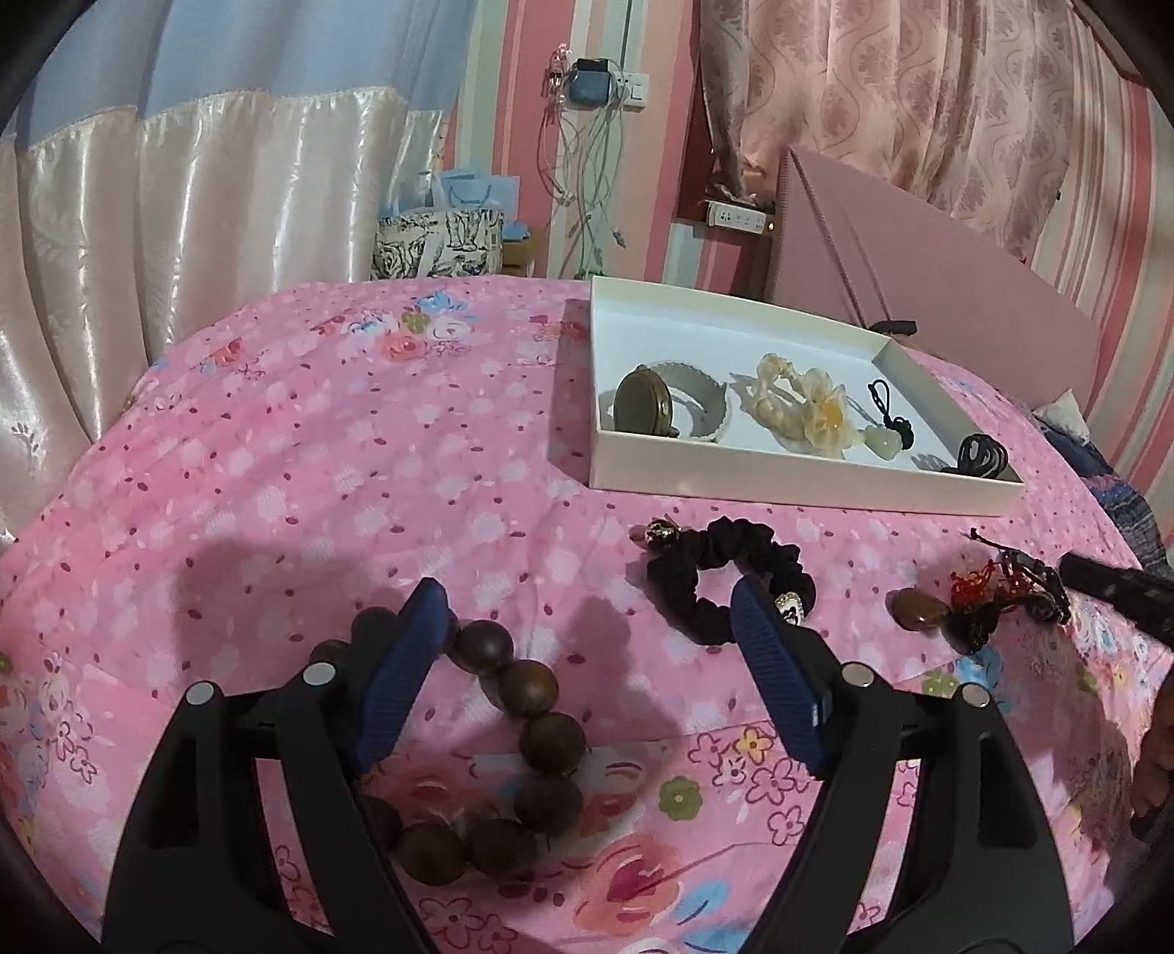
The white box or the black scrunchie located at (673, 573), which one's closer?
the black scrunchie
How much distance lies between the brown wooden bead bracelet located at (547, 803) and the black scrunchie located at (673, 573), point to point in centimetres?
9.5 cm
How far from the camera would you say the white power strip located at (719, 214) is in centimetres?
91.2 cm
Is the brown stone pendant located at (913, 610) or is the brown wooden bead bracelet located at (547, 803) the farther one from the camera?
the brown stone pendant
